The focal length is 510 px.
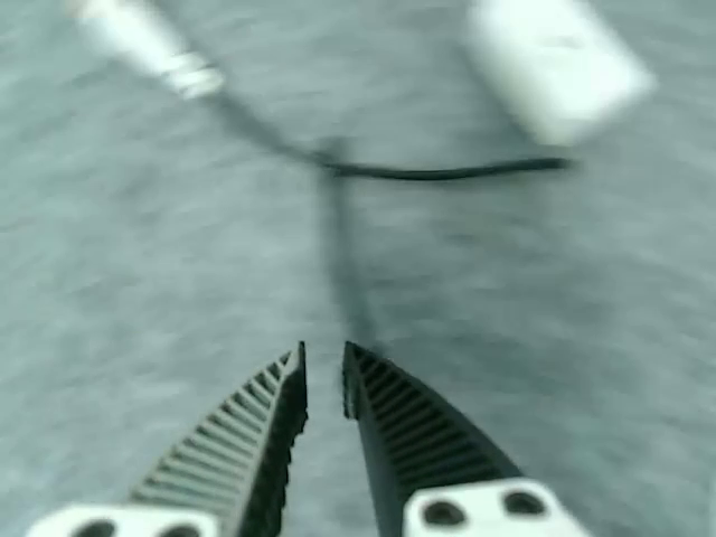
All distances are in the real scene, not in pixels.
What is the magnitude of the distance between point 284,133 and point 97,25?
0.068 m

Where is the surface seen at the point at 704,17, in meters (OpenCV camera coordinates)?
(0.119, -0.081, 0.167)

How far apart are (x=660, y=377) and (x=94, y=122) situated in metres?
0.198

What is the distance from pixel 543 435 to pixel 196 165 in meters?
0.141

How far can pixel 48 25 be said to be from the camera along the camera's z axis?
160 mm

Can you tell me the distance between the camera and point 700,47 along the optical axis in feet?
0.546

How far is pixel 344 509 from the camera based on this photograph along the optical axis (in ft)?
0.534

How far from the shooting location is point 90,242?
16.0cm

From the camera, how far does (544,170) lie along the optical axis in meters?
0.162

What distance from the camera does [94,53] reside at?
0.160m

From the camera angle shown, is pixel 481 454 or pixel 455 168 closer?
pixel 481 454

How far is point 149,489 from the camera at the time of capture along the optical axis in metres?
0.080

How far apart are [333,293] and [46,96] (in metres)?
0.109

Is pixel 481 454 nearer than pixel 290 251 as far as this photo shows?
Yes

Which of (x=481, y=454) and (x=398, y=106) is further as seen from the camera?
(x=398, y=106)

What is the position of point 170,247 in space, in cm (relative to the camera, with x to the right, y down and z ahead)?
(-5.5, -0.5, 16.1)

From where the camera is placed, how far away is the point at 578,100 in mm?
161

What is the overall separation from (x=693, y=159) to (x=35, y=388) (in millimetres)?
221

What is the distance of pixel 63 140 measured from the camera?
0.159 meters

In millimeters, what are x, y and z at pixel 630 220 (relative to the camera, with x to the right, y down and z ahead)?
(90, -13, 163)
